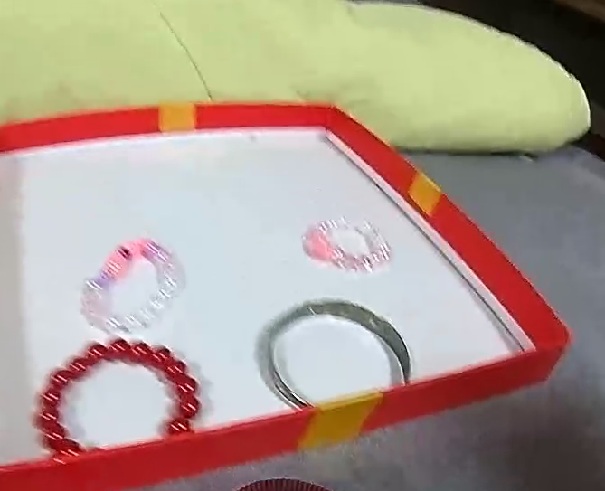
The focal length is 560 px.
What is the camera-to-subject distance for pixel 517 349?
0.878 feet

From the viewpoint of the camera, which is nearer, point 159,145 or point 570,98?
point 159,145

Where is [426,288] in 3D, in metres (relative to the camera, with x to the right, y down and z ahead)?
(0.066, 0.021, 0.291)

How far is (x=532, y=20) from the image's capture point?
98.7 centimetres

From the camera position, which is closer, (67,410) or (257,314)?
(67,410)

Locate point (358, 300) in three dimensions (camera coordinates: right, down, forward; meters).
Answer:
(0.027, 0.026, 0.271)

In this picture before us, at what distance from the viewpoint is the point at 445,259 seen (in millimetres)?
320

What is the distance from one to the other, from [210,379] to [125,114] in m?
0.225

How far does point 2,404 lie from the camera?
0.185 metres

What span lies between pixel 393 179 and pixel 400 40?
15.6 cm

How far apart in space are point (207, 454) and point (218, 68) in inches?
11.44

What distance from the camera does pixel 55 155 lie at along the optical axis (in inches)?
13.68

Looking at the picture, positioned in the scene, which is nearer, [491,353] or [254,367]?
[254,367]

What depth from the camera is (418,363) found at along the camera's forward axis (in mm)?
244

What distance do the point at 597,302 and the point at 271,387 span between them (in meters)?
0.248

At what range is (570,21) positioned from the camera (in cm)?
91.5

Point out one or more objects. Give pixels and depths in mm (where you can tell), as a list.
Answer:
- red tray (179, 463): 170 mm
- red bead bracelet (120, 400)
- silver bangle (334, 336)
- green pillow (80, 20): 332 mm

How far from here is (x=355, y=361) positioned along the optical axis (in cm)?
23.7
